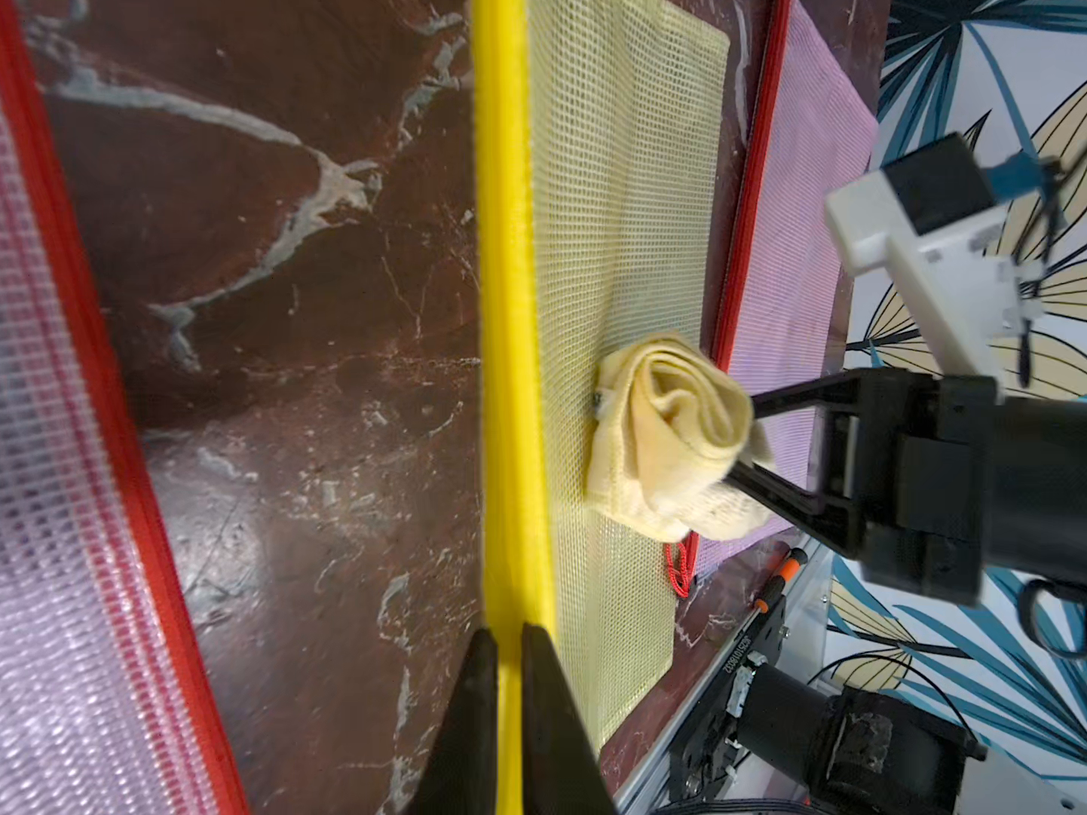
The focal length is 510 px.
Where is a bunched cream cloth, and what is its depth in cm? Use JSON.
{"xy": [670, 436], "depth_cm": 18.9}
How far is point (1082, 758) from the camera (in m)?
0.521
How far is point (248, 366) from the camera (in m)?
0.122
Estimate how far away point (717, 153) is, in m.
0.265
